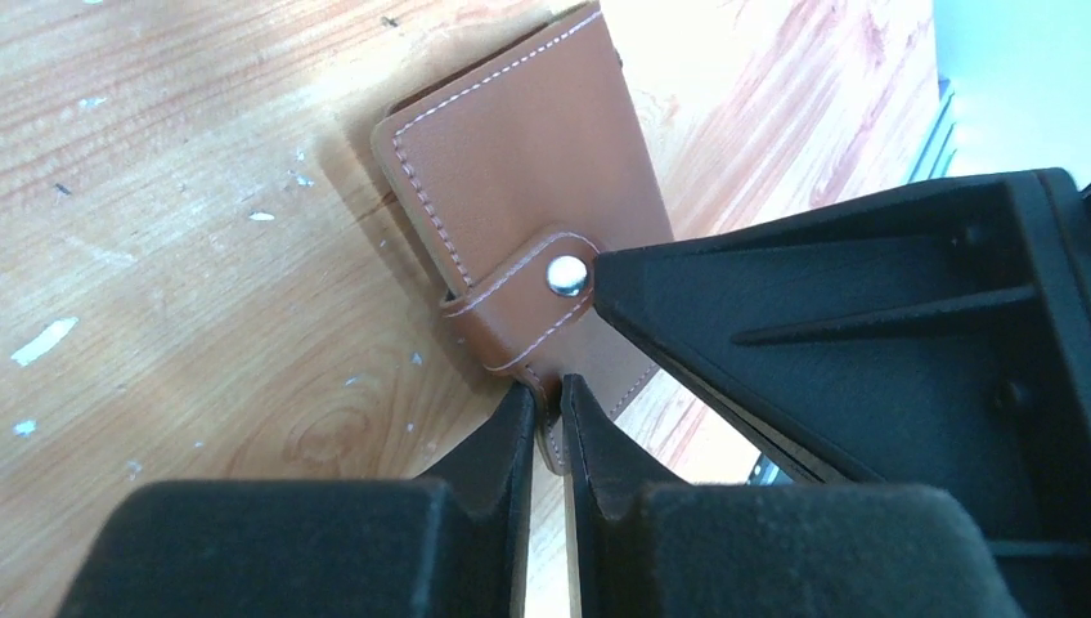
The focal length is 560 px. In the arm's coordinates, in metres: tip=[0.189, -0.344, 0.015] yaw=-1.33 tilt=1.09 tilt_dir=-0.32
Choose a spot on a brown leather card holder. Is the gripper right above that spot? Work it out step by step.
Brown leather card holder: pixel (512, 153)
Going straight down, the gripper lands at: (552, 383)
Gap right in the image ≈ -0.019 m
Gap up in the image ≈ 0.056 m
Image right, in the arm's axes = (cos(yaw), sin(yaw)) = (cos(-1.33), sin(-1.33)) = (0.238, -0.971)
Image up, in the arm's axes = (-sin(yaw), cos(yaw)) = (0.971, 0.238)
Move = gap right × image right + gap up × image up = -0.019 × (0.238, -0.971) + 0.056 × (0.971, 0.238) = (0.050, 0.032) m
Goal = tip + move = (0.189, -0.344) + (0.050, 0.032) = (0.239, -0.312) m
Length of the move = √(0.050² + 0.032²) = 0.059 m
Lined up (within 0.02 m)? 0.059 ≥ 0.02, so no
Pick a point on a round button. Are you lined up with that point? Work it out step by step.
Round button: pixel (566, 273)
Going straight down, the gripper lands at: (552, 383)
Gap right in the image ≈ -0.005 m, after correcting for the viewing angle (in raw pixels, the point is right of the landing spot)
Gap up in the image ≈ 0.028 m
Image right, in the arm's axes = (cos(yaw), sin(yaw)) = (cos(-1.33), sin(-1.33)) = (0.238, -0.971)
Image up, in the arm's axes = (-sin(yaw), cos(yaw)) = (0.971, 0.238)
Move = gap right × image right + gap up × image up = -0.005 × (0.238, -0.971) + 0.028 × (0.971, 0.238) = (0.026, 0.012) m
Goal = tip + move = (0.189, -0.344) + (0.026, 0.012) = (0.215, -0.332) m
Length of the move = √(0.026² + 0.012²) = 0.029 m
Lined up (within 0.02 m)? 0.029 ≥ 0.02, so no
